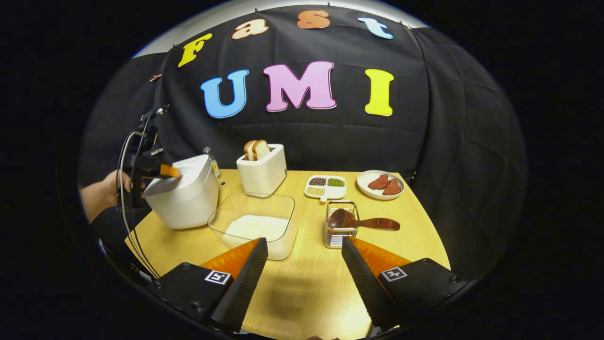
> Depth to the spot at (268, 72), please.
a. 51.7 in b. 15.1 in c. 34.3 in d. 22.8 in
d
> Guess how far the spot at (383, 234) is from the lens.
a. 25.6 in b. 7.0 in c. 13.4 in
c
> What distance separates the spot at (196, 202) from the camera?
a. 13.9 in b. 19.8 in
a
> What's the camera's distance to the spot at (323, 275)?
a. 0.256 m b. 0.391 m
a
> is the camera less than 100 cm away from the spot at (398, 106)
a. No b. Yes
b
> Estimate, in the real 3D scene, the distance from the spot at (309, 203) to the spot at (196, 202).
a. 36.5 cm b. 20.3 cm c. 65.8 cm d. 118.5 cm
a
